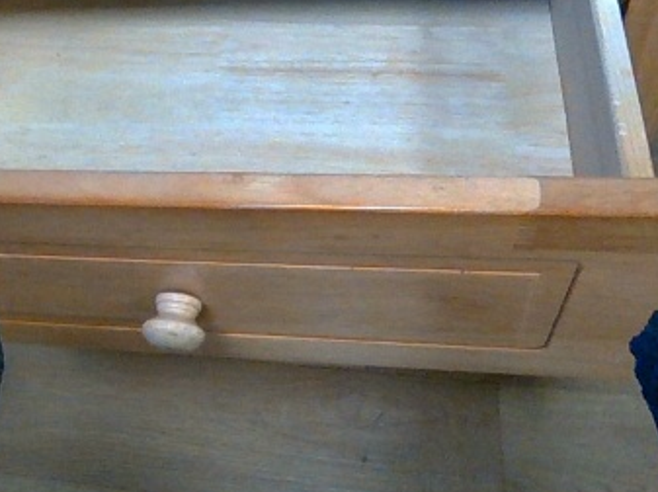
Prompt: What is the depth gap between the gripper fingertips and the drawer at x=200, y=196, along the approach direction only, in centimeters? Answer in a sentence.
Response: Ignoring sideways offset, the drawer at x=200, y=196 is ahead of the fingertips along the approach axis by 13.0 centimeters.

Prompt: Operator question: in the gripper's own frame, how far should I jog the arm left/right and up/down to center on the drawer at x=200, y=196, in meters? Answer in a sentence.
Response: Aligning the claw with the drawer at x=200, y=196 in the gripper's frame takes 0.021 meters left and 0.064 meters down.

